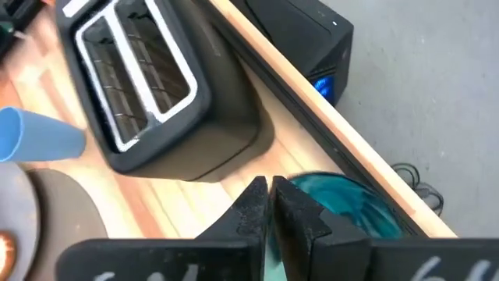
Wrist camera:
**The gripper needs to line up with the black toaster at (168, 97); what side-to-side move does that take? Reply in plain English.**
Approximately 78 millimetres to the left.

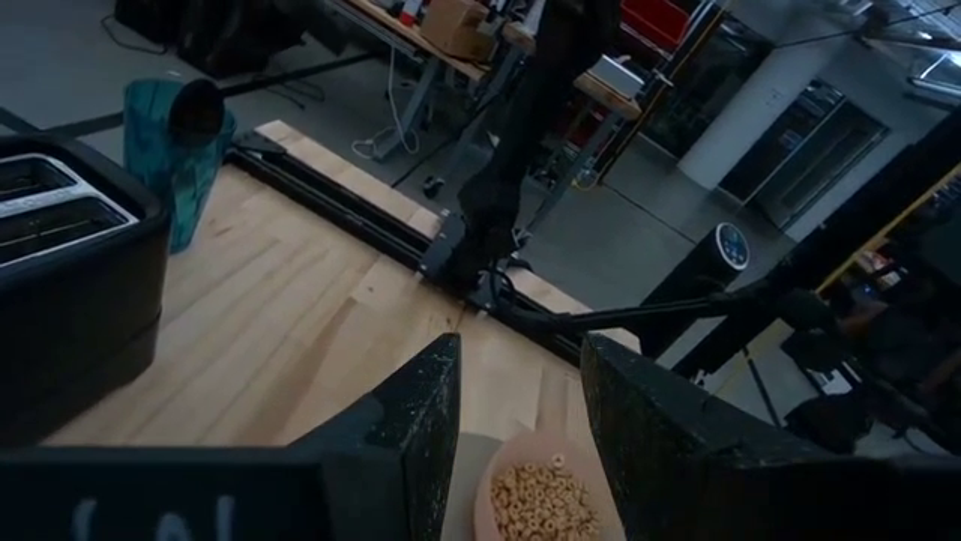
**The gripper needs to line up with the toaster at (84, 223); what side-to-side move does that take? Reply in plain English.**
Approximately 263 millimetres to the left.

